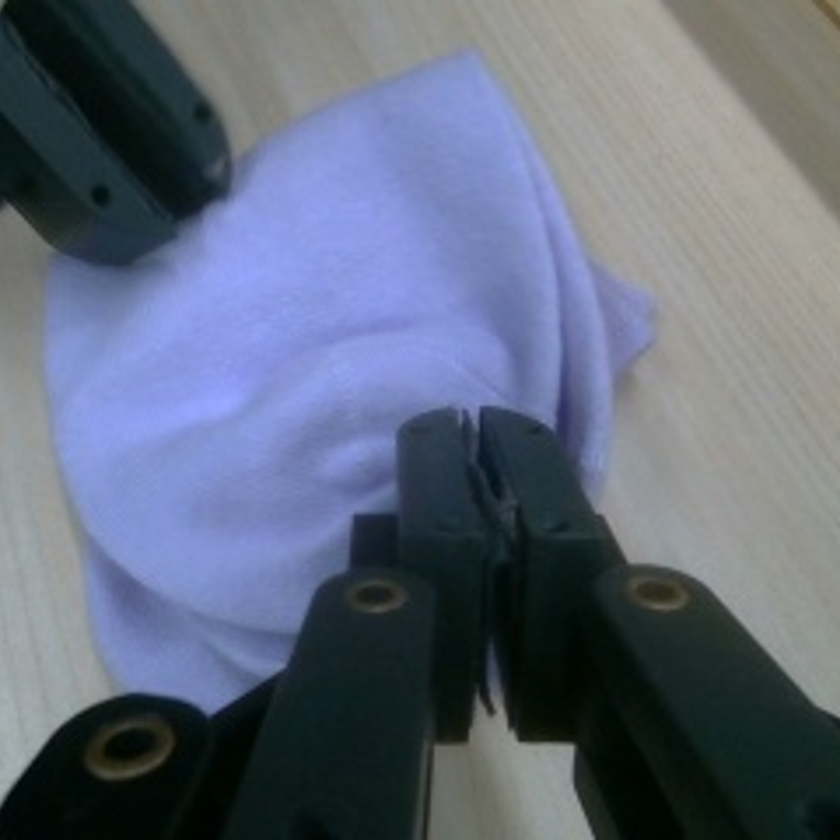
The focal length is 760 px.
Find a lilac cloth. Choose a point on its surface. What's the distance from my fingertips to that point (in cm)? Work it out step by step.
Where the fingertips would meet: pixel (457, 464), depth ≈ 11.2 cm
Lilac cloth: pixel (379, 288), depth ≈ 10.3 cm
Forward = object depth − fingertip depth = 10.3 − 11.2 = -0.9 cm
Right of the fingertips ≈ -1.1 cm
Down from the fingertips ≈ -2.4 cm
Straight-line distance = √(forward² + right² + down²) = √((-0.9)² + (-1.1)² + (-2.4)²) = 2.8 cm
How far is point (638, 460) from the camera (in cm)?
12.8
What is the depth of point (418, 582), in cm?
6.5
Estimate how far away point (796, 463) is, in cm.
12.8
